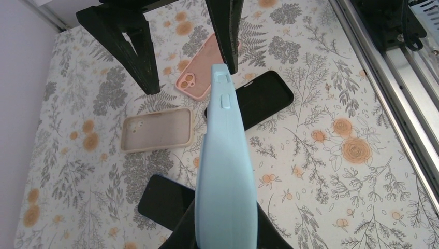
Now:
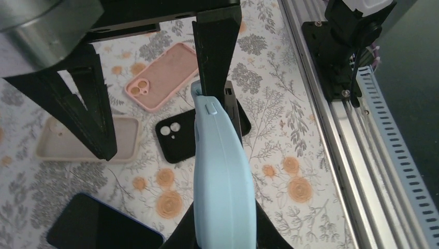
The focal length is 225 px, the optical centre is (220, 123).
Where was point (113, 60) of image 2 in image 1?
[163, 63]
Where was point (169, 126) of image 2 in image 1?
hidden
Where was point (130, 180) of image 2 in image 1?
[191, 161]
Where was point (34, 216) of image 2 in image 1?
[128, 194]
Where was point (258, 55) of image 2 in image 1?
[293, 23]
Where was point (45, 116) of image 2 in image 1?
[122, 119]
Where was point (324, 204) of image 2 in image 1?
[387, 162]
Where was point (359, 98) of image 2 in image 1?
[422, 39]
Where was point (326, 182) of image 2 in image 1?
[388, 139]
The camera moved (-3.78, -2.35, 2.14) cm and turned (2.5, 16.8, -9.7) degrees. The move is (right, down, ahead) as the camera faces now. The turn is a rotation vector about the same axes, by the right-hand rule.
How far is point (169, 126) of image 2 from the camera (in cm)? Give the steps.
Same point in image 1: hidden, so can't triangulate
Estimated depth ≈ 37.9 cm
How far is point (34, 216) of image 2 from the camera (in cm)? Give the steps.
Same point in image 1: (128, 194)
Lens distortion: small
With the camera's turn undone = (128, 194) rotated by (-2.5, -16.8, 9.7) degrees = (20, 194)
Shift in y = 194 - 216 = -22 px
Pixels from centre = 194 - 123 = 71 px
Depth = (focal length * move down - pixels from centre * move ahead) / shift = (225 * (-2.35) - 71 * 2.14) / (-22) = (-528.75 - 151.94) / (-22) = -680.69 / (-22) = 30.9 cm
